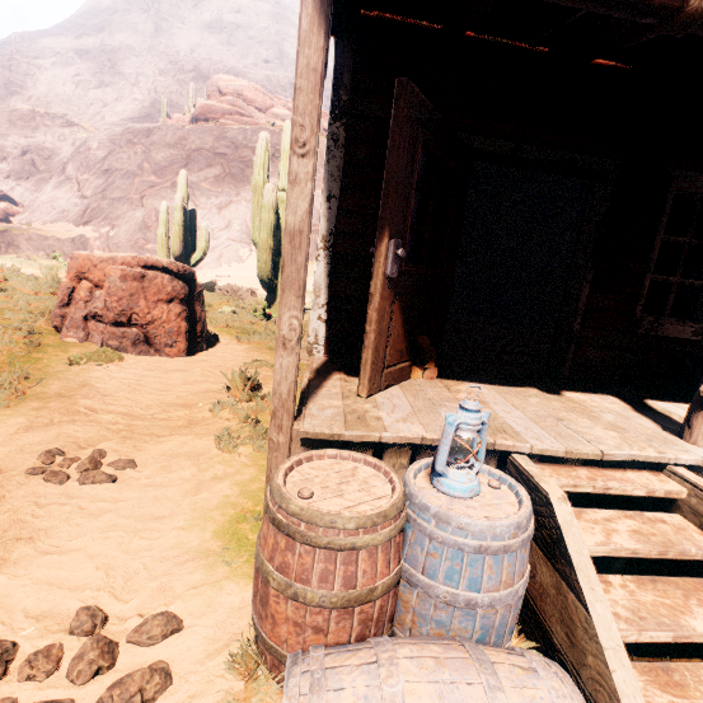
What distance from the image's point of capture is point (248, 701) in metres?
1.70

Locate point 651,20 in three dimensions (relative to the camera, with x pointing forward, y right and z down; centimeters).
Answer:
(212, 158, -173)

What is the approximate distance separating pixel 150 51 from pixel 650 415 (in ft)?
302

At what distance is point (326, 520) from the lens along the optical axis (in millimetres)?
1587

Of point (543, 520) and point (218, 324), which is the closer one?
point (543, 520)

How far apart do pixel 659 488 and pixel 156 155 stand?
4207cm

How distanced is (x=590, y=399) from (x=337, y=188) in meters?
3.19

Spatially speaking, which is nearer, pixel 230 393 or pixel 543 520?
pixel 543 520

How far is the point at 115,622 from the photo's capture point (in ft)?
6.73

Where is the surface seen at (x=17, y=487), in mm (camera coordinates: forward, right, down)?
(3021, -2403, 988)

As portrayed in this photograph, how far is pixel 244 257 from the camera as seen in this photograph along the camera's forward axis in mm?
27579

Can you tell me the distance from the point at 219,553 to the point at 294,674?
140 cm

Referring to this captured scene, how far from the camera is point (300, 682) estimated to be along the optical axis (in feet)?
4.31

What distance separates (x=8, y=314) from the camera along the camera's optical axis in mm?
6780

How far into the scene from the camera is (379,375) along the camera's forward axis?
3232mm

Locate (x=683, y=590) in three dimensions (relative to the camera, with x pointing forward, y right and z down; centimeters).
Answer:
(211, 183, 132)

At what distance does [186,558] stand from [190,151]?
39.4m

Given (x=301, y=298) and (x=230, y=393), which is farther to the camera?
(x=230, y=393)

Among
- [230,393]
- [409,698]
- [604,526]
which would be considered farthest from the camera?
[230,393]

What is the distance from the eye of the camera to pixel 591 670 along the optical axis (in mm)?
1666

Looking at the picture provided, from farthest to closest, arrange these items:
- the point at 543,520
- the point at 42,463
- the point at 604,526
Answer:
the point at 42,463, the point at 604,526, the point at 543,520

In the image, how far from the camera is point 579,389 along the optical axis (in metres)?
4.16

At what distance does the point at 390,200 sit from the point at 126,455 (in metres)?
3.10
